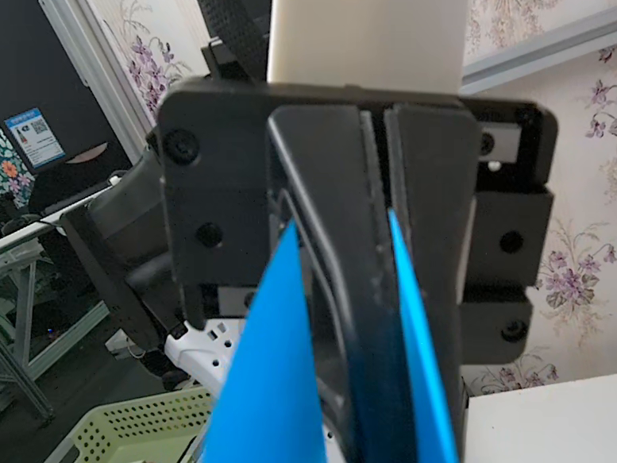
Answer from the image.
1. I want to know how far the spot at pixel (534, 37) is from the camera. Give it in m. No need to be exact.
0.56 m
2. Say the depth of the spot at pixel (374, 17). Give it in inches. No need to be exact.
5 in
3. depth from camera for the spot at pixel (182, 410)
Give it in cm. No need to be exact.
90 cm
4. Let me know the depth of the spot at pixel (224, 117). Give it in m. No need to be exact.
0.13 m
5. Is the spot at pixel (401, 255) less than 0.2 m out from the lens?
Yes
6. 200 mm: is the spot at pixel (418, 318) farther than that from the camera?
No
